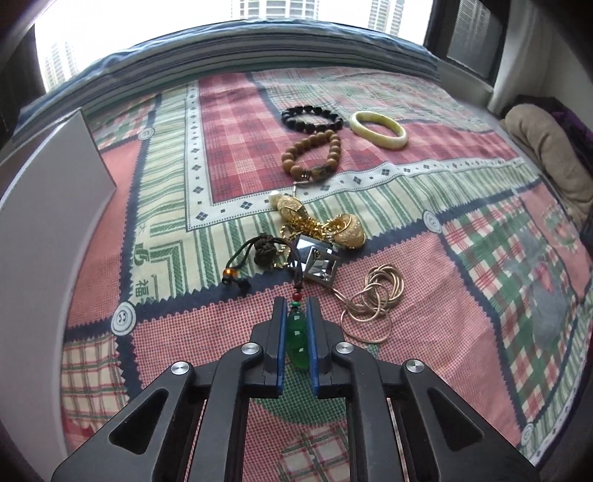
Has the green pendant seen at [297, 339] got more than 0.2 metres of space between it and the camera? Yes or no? no
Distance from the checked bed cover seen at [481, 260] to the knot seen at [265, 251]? 0.186 metres
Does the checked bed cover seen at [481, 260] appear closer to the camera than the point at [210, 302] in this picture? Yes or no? no
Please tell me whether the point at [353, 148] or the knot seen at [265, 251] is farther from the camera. the point at [353, 148]
